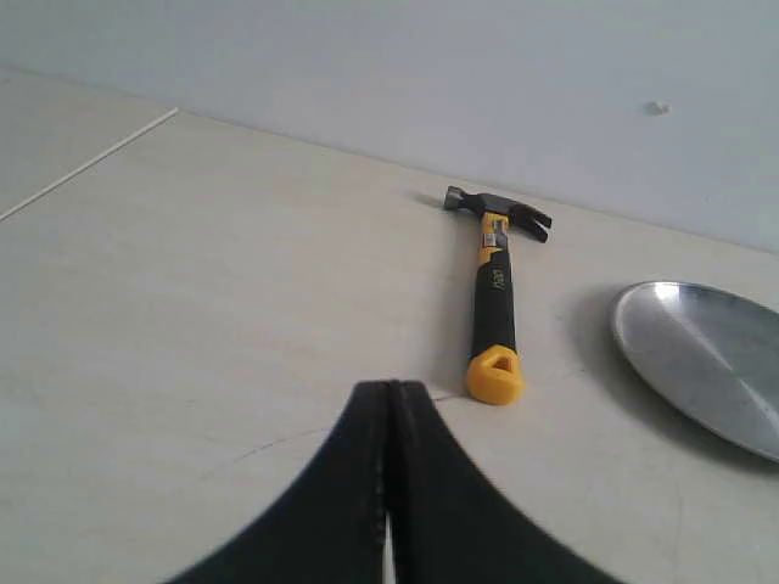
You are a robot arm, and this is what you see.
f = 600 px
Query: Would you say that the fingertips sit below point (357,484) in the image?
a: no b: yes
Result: a
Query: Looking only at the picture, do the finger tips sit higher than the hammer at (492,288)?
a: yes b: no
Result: b
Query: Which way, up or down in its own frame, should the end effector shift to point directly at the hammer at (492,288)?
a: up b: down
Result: b
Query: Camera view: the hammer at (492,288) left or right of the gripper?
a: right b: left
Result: a
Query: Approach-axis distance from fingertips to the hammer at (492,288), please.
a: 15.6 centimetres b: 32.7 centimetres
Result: b
